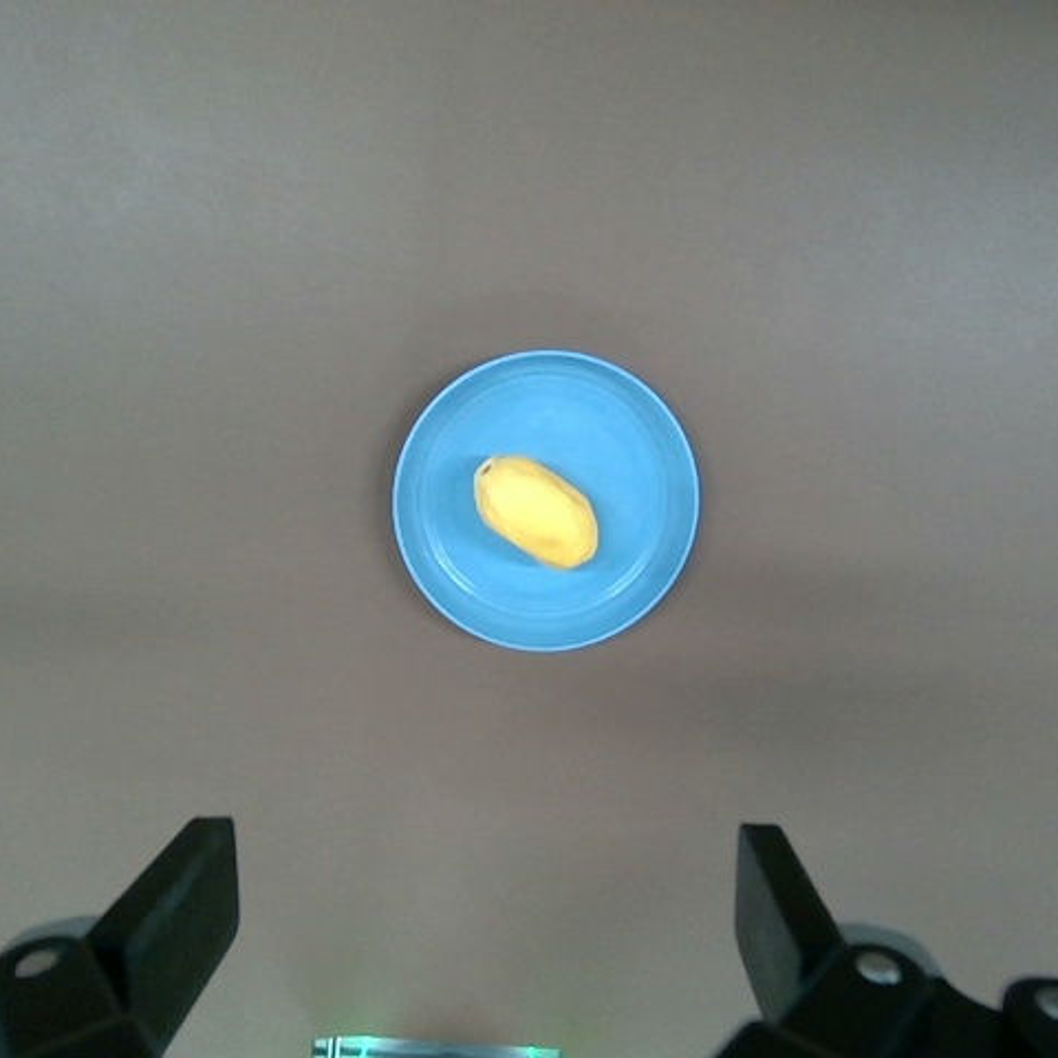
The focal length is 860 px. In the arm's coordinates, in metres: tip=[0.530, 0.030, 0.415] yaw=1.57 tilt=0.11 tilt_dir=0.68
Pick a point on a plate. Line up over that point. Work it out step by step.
Plate: pixel (567, 408)
Spot straight below the gripper: (485, 511)
Gap right in the image ≈ 0.055 m
Gap up in the image ≈ 0.059 m
Image right, in the arm's axes = (cos(yaw), sin(yaw)) = (cos(1.57), sin(1.57)) = (0.001, 1.000)
Image up, in the arm's axes = (-sin(yaw), cos(yaw)) = (-1.000, 0.001)
Move = gap right · image right + gap up · image up = 0.055 · (0.001, 1.000) + 0.059 · (-1.000, 0.001) = (-0.059, 0.055) m
Goal = tip + move = (0.530, 0.030) + (-0.059, 0.055) = (0.471, 0.085) m
Distance to move = √((-0.059)² + 0.055²) = 0.081 m
Lined up already (within 0.02 m)? 0.081 ≥ 0.02, so no
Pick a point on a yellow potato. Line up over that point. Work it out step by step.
Yellow potato: pixel (527, 501)
Spot straight below the gripper: (485, 511)
Gap right in the image ≈ 0.026 m
Gap up in the image ≈ 0.007 m
Image right, in the arm's axes = (cos(yaw), sin(yaw)) = (cos(1.57), sin(1.57)) = (0.001, 1.000)
Image up, in the arm's axes = (-sin(yaw), cos(yaw)) = (-1.000, 0.001)
Move = gap right · image right + gap up · image up = 0.026 · (0.001, 1.000) + 0.007 · (-1.000, 0.001) = (-0.007, 0.026) m
Goal = tip + move = (0.530, 0.030) + (-0.007, 0.026) = (0.523, 0.056) m
Distance to move = √((-0.007)² + 0.026²) = 0.027 m
Lined up already (within 0.02 m)? 0.027 ≥ 0.02, so no
